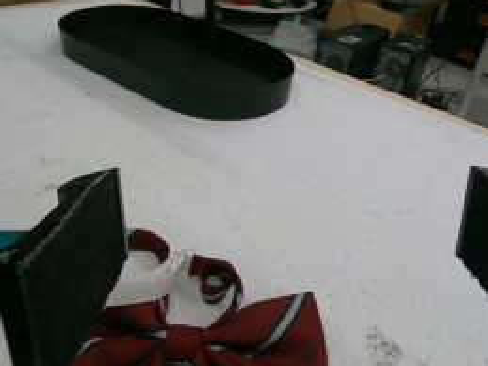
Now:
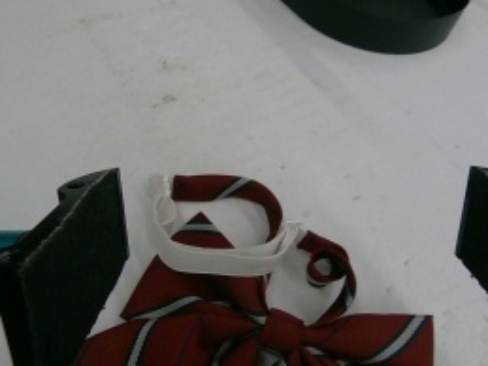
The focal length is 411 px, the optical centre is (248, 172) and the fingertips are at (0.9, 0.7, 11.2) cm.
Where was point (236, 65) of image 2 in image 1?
[111, 150]
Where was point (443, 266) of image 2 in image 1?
[320, 261]
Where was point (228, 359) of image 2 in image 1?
out of view
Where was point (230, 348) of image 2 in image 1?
out of view
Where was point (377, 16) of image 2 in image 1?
[223, 90]
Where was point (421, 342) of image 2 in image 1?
[307, 315]
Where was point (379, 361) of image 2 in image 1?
[275, 340]
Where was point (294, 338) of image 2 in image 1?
[195, 341]
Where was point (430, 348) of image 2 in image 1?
[317, 319]
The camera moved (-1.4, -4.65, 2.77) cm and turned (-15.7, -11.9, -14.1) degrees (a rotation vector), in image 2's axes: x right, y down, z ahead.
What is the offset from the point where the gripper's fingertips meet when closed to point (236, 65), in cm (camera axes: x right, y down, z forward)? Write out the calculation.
Match in image 1: (111, 150)
Lens distortion: small
With the camera's turn undone = (111, 150) rotated by (15.7, 11.9, 14.1) degrees = (219, 13)
Parallax in y = 13 - 65 = -52 px
Pixels from centre = 13 - 172 = -159 px
Depth = (focal length * move down - pixels from centre * move ahead) / parallax = (411 * (-4.65) - (-159) * 2.77) / (-52) = (-1911.15 - (-440.43)) / (-52) = -1470.72 / (-52) = 28.3 cm
Right of the camera = (x - centre x) * depth / focal length = (236 - 248) * 28.3 / 411 = -0.8 cm
Down from the camera = (y - centre y) * depth / focal length = (65 - 172) * 28.3 / 411 = -7.4 cm
From the fingertips = (right, down, depth) - fingertips = (-0.8, -7.4, 28.3) - (0.9, 0.7, 11.2) = (-1.7, -8.1, 17.1) cm
Between the fingers? no
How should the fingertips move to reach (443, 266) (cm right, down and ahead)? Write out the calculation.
Match in image 1: (320, 261)
Lens distortion: small
With the camera's turn undone = (320, 261) rotated by (15.7, 11.9, 14.1) degrees = (398, 175)
Parallax in y = 175 - 266 = -91 px
Pixels from centre = 175 - 172 = 3 px
Depth = (focal length * move down - pixels from centre * move ahead) / parallax = (411 * (-4.65) - 3 * 2.77) / (-91) = (-1911.15 - 8.31) / (-91) = -1919.46 / (-91) = 21.1 cm
Right of the camera = (x - centre x) * depth / focal length = (443 - 248) * 21.1 / 411 = 10.0 cm
Down from the camera = (y - centre y) * depth / focal length = (266 - 172) * 21.1 / 411 = 4.8 cm
From the fingertips = (right, down, depth) - fingertips = (10.0, 4.8, 21.1) - (0.9, 0.7, 11.2) = (9.1, 4.1, 9.9) cm
Between the fingers? no
